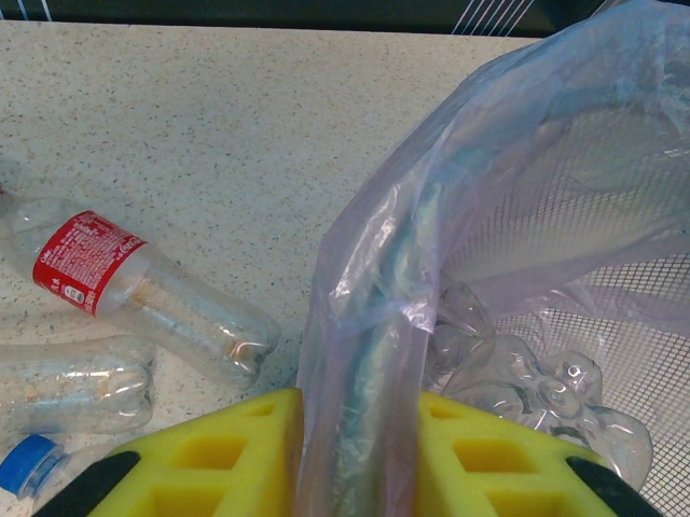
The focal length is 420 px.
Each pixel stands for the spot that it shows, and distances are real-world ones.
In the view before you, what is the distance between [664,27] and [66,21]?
1.597ft

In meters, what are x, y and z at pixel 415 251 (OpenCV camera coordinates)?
(0.013, -0.001, 0.078)

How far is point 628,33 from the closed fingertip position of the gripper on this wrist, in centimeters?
12.6

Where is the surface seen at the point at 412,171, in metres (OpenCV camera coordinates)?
(0.014, -0.017, 0.085)

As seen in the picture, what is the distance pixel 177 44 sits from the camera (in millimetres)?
433

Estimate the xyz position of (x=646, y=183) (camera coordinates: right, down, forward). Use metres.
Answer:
(0.121, -0.030, 0.167)

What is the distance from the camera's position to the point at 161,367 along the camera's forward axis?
1.029 feet

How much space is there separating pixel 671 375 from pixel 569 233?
0.104 m

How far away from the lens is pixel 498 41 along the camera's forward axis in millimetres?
633

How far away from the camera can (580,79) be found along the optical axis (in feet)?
0.363

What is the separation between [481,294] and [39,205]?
337 mm

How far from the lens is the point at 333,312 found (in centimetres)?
7.6

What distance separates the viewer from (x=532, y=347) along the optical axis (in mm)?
246

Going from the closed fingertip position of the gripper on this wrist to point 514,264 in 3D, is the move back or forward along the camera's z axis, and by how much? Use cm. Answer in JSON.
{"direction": "forward", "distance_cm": 11.4}

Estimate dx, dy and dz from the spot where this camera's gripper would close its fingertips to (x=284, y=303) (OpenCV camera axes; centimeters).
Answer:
(-5.4, 0.5, 27.2)

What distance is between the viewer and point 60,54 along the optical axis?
0.385 m

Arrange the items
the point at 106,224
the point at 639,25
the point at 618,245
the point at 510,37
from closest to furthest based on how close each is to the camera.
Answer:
the point at 639,25 < the point at 618,245 < the point at 106,224 < the point at 510,37

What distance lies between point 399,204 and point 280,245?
1.020 ft

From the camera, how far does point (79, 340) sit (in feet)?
0.991

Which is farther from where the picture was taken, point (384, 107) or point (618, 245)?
point (384, 107)

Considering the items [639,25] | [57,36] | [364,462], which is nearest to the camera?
[364,462]

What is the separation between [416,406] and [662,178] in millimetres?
154

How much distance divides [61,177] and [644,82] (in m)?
0.390

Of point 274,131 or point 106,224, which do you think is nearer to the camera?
point 106,224

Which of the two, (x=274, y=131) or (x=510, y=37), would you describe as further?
(x=510, y=37)

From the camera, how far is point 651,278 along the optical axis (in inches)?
8.07

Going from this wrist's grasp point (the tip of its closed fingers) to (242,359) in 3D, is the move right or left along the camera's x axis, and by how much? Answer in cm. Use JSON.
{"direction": "left", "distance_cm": 8.3}
